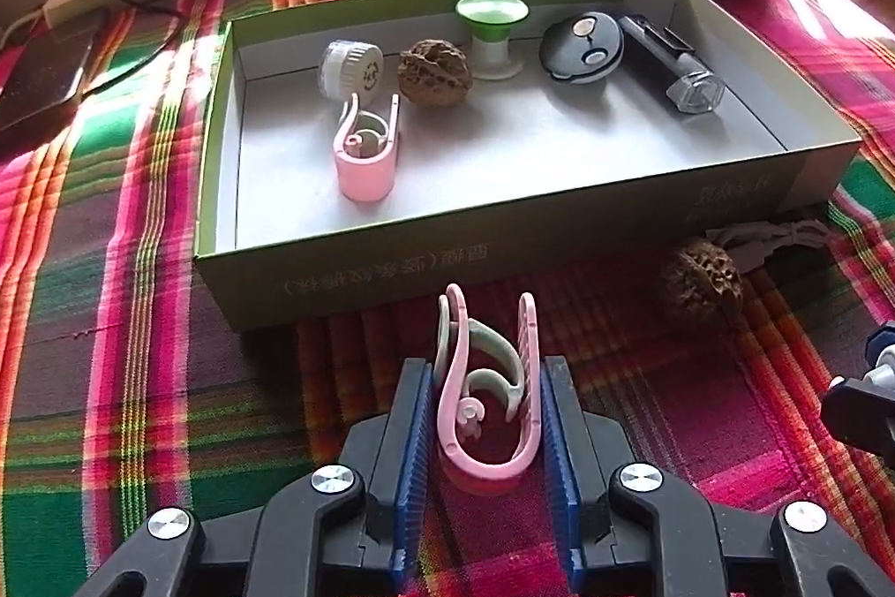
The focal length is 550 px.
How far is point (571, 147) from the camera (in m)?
0.214
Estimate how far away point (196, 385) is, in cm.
14.1
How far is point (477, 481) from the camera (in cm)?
10.3
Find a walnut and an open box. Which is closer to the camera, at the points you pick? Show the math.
Walnut: at (436, 73), depth ≈ 20.9 cm
Open box: at (527, 219), depth ≈ 15.0 cm
Compare the depths: 15.0 < 20.9
Closer: open box
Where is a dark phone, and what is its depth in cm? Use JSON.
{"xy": [37, 95], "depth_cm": 22.6}
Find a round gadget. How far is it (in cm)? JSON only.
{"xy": [582, 51], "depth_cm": 23.6}
